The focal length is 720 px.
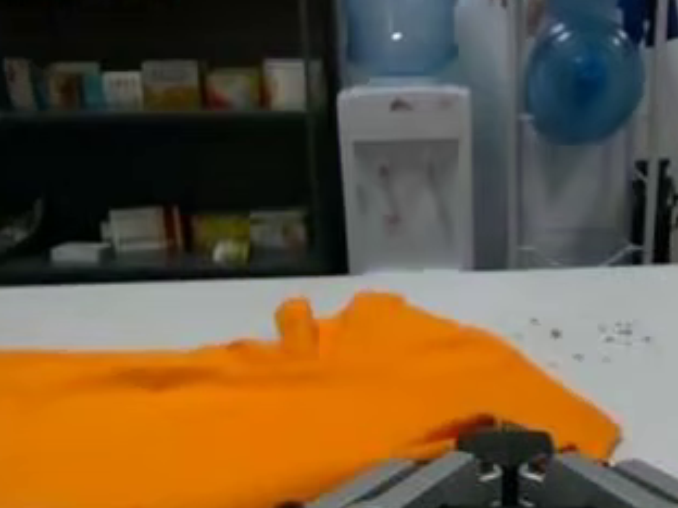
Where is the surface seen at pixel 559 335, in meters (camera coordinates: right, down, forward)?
(0.171, 0.063, 0.538)

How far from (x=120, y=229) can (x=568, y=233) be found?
120.3cm

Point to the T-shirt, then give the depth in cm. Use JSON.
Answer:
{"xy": [90, 454], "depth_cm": 44.4}

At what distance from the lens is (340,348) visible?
1.795 feet

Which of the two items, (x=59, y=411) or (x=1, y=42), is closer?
(x=59, y=411)

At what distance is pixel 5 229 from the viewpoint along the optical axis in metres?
2.070

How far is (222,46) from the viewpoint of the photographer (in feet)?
6.529

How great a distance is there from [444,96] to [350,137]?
223mm

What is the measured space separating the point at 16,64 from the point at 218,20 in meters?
0.522

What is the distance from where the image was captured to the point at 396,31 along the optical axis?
161.8 cm

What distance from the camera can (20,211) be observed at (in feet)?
7.137

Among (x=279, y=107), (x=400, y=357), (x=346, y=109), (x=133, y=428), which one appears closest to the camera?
(x=133, y=428)

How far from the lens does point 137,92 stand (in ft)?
6.355

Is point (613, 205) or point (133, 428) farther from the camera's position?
point (613, 205)

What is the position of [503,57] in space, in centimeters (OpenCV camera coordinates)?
(42.8, -51.0, 183.7)

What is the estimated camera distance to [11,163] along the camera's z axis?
2143mm

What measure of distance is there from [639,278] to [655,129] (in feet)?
3.347

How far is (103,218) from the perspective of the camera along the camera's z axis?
215.1 centimetres
